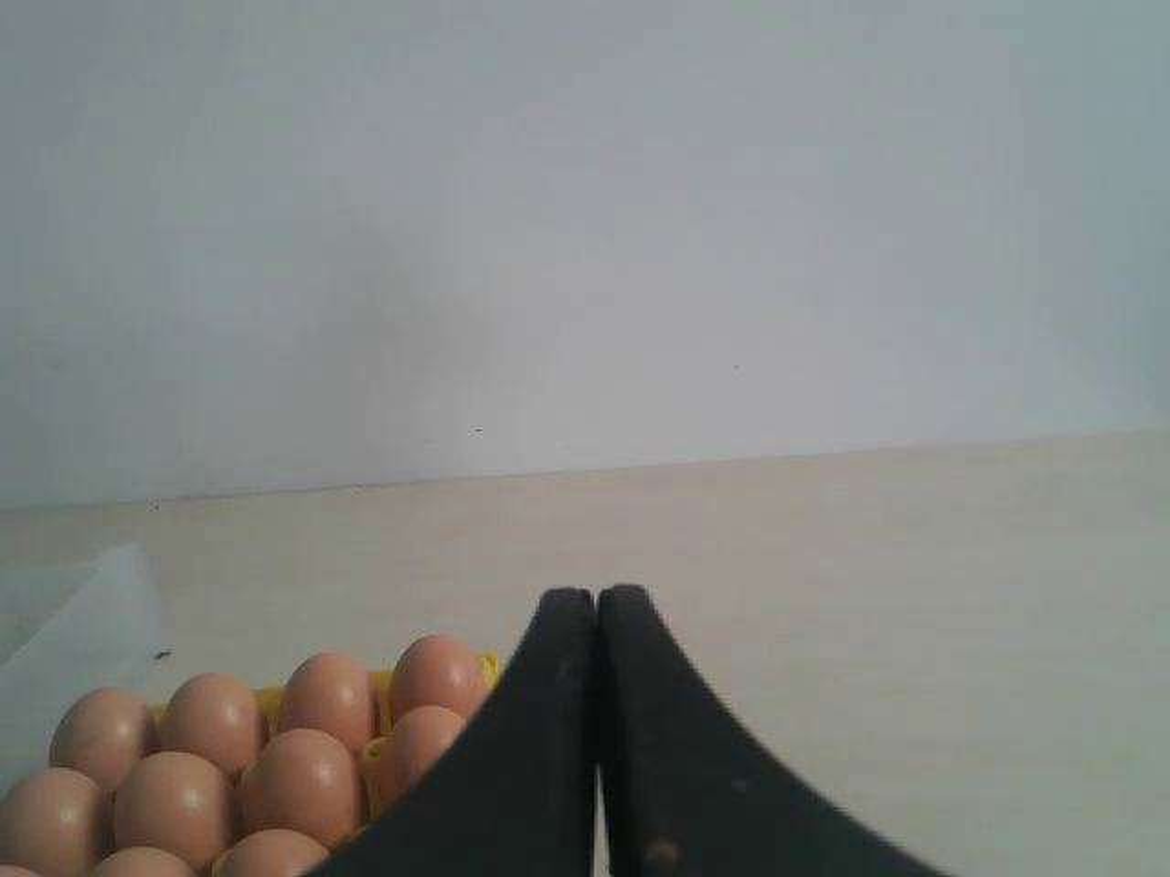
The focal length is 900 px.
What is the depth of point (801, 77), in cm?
60.6
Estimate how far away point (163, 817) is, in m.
0.323
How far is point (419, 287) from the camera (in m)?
0.668
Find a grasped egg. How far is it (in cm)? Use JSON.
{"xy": [436, 671], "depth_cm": 37.7}
